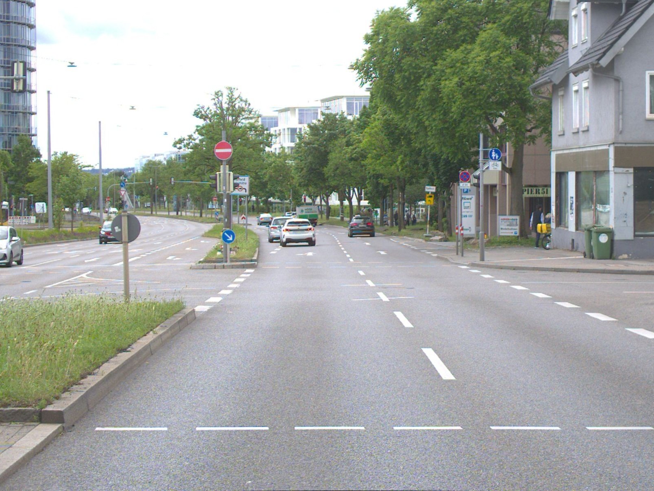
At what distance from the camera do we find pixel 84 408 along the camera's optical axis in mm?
10292

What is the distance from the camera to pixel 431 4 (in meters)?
61.3

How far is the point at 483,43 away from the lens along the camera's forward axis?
60062 mm

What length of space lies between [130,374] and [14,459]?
3948 millimetres

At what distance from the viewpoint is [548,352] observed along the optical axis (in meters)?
16.0

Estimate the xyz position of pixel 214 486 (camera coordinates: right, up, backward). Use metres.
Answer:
(-0.65, -1.37, -8.03)

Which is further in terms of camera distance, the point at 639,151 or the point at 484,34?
the point at 484,34

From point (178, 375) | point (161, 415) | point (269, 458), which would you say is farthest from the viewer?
point (178, 375)

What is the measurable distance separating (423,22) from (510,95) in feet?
16.2

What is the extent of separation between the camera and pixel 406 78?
62286 millimetres

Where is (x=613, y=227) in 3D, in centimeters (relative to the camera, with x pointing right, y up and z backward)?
(891, 55, -4351)

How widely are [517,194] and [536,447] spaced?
69.5 m

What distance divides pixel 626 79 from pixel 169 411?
3468 cm

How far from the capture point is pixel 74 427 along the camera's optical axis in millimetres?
9873

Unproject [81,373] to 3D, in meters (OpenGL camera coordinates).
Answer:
(-1.99, -1.03, -11.39)

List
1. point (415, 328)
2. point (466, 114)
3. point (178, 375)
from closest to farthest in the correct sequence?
1. point (178, 375)
2. point (415, 328)
3. point (466, 114)

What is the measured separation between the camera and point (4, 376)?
10.9m

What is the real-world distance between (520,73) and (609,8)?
1114cm

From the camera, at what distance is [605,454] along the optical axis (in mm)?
9198

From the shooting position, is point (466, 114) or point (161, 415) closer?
point (161, 415)

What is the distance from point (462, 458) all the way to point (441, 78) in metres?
52.4

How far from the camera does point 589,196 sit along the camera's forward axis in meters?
50.0

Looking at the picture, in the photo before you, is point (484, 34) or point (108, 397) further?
point (484, 34)
